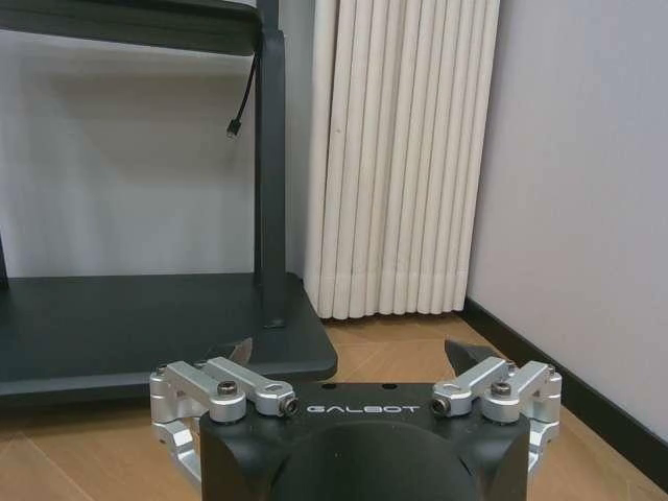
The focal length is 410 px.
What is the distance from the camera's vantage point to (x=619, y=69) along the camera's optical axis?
58.5 centimetres

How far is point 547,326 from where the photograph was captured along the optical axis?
0.732m

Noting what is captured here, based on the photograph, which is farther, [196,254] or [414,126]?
[196,254]

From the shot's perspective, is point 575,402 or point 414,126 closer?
point 575,402

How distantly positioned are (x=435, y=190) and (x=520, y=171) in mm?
165

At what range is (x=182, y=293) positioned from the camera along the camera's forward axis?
81.8 cm

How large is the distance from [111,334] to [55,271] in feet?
1.245

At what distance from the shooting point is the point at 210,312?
2.444ft

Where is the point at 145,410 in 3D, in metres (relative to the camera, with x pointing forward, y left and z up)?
(0.599, 0.271, -0.233)

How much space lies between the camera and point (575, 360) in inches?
26.42

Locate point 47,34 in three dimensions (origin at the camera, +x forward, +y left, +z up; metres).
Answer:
(0.732, 0.508, 0.394)

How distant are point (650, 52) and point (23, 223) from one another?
1.149 metres

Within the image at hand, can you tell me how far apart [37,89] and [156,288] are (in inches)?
18.07

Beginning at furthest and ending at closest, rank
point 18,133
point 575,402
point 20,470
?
1. point 18,133
2. point 575,402
3. point 20,470

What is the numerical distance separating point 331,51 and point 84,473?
30.14 inches

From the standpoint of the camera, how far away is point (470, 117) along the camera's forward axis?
0.835 meters

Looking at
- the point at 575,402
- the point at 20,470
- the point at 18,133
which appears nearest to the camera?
the point at 20,470

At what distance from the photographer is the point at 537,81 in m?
0.740

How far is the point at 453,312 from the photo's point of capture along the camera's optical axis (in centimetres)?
102.2

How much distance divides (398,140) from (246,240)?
1.359 feet

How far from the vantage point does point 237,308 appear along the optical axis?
76.7 centimetres

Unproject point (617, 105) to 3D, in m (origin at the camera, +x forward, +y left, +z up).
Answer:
(0.588, -0.419, 0.214)
